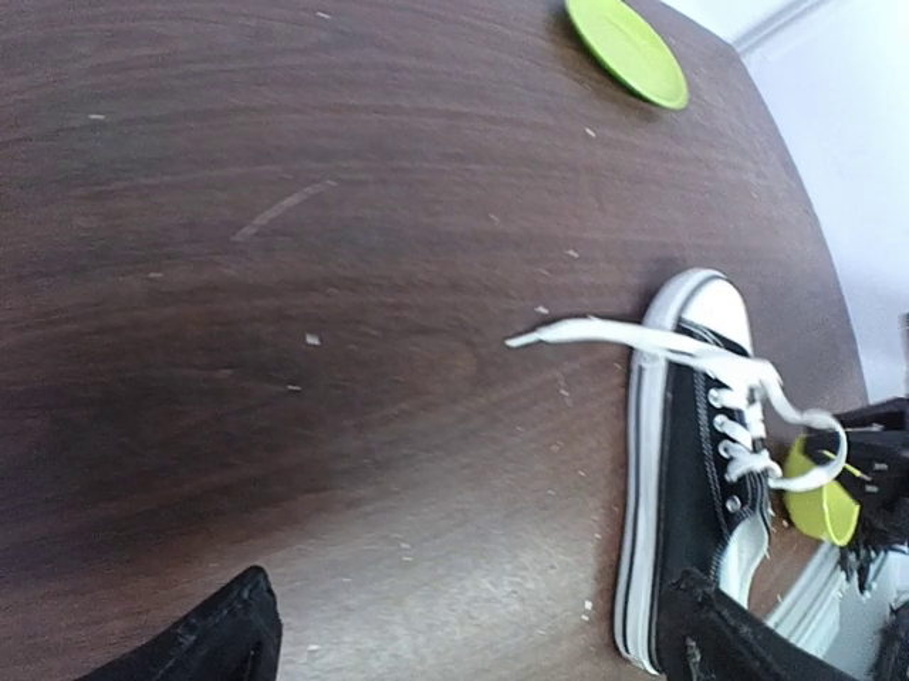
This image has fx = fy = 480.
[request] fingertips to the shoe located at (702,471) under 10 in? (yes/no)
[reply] yes
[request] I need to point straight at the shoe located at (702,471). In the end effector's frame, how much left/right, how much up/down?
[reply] right 5.1 in, then down 2.8 in
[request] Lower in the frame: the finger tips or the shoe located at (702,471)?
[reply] the finger tips
